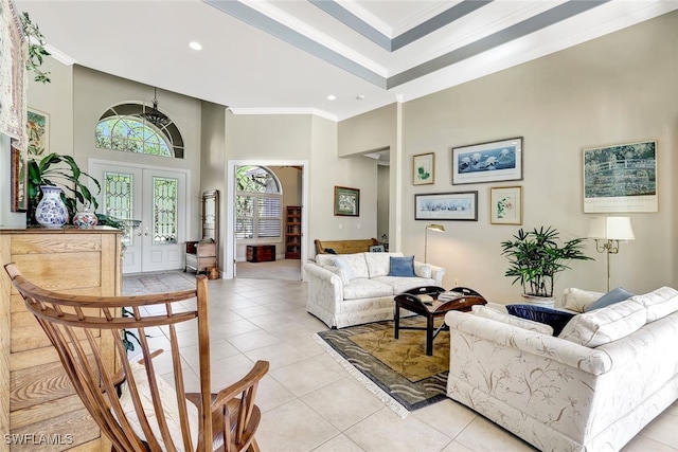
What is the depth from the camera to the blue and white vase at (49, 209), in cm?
179.5
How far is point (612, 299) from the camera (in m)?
2.338
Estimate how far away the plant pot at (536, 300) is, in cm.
344.7
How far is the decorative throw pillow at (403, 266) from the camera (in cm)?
442.2
